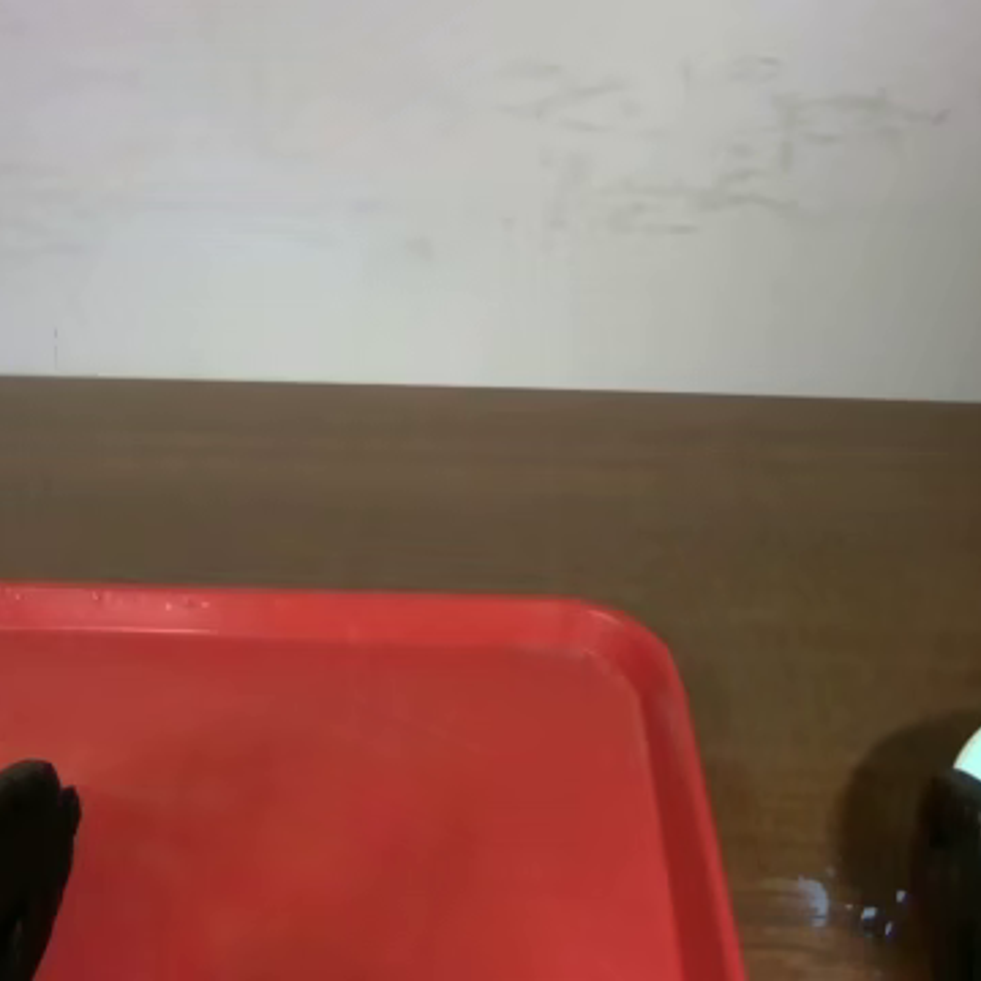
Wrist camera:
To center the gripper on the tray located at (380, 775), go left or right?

left

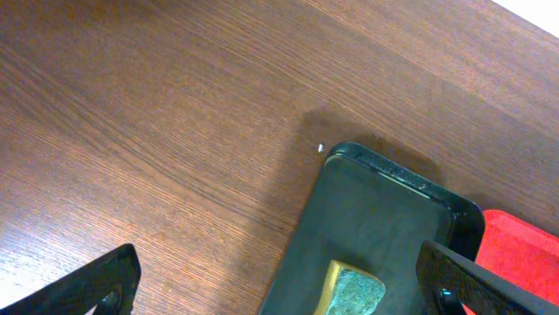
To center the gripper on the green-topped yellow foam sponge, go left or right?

right

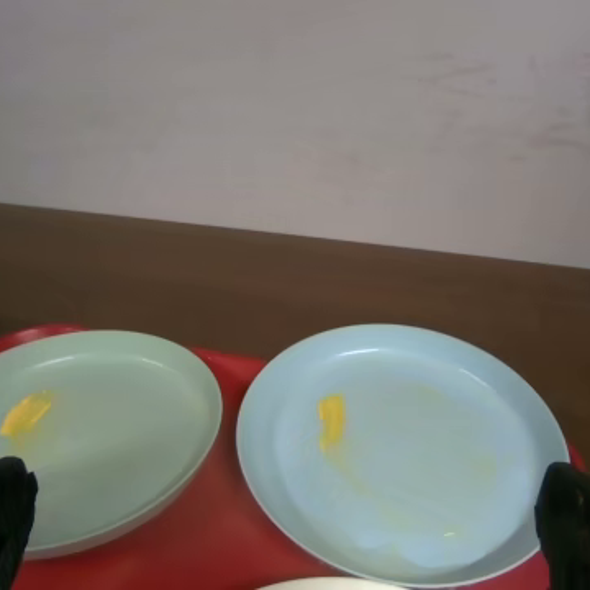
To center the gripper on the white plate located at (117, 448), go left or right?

left

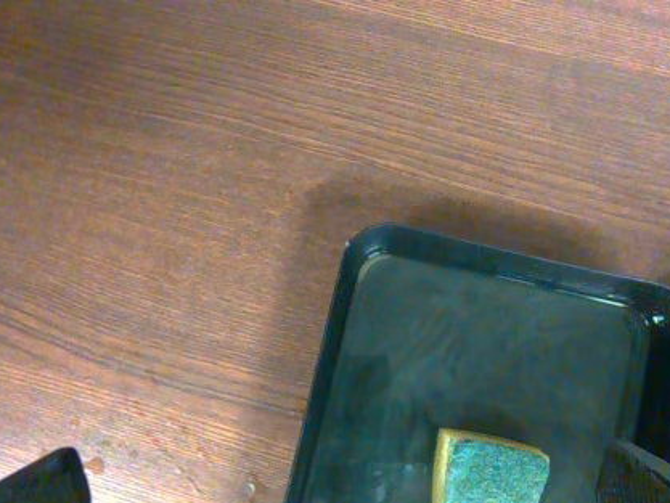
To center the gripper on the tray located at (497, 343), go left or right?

right

